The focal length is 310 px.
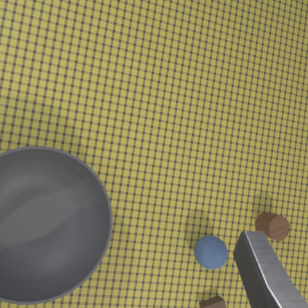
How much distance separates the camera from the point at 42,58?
0.355 meters

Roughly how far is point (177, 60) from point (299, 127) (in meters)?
0.221

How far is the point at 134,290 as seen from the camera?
1.300 feet

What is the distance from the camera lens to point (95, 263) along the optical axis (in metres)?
0.328

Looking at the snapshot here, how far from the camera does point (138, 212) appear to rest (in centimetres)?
39.9

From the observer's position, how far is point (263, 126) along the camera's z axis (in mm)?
474

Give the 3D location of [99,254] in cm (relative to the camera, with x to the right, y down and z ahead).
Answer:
(-6.0, 11.1, 33.2)

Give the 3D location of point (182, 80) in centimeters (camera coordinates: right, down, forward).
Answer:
(3.8, -10.0, 42.6)

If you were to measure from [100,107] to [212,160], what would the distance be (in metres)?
0.174

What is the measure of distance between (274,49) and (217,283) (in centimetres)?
35.3

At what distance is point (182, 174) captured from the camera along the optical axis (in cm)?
42.4

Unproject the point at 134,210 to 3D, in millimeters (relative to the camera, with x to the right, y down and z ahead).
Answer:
(-26, 73, 397)

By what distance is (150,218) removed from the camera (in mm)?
406

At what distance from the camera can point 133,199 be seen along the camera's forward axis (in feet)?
1.303

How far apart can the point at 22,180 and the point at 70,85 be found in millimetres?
129

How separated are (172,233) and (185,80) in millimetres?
208

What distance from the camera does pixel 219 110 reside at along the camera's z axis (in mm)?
447
